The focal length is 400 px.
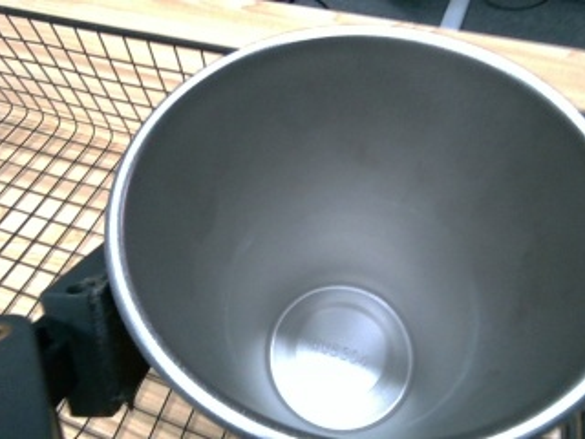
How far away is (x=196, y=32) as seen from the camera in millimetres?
305

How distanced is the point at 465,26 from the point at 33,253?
59.07 inches

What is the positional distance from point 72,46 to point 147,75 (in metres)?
0.079

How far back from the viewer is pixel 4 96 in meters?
0.256

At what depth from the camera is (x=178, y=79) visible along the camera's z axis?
27.2cm

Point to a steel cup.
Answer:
(366, 211)

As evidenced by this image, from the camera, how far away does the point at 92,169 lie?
0.760 feet

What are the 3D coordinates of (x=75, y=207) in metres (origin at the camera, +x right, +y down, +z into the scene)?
(-0.115, -0.006, 0.217)

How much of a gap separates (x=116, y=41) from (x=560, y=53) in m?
0.320

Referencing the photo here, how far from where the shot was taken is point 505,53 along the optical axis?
26.4 cm

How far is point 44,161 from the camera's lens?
9.37 inches

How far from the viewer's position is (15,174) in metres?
0.234

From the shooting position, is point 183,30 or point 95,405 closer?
point 95,405

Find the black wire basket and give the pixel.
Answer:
[10,165]

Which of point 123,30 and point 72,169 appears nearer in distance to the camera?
point 123,30

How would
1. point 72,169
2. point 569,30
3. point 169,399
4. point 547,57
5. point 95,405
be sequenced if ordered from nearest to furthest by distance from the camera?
point 95,405 → point 169,399 → point 72,169 → point 547,57 → point 569,30

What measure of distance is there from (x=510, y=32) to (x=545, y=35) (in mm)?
112

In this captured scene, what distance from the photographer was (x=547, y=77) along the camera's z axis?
24.7cm

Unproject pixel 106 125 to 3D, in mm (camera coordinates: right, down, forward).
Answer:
(-115, -59, 253)
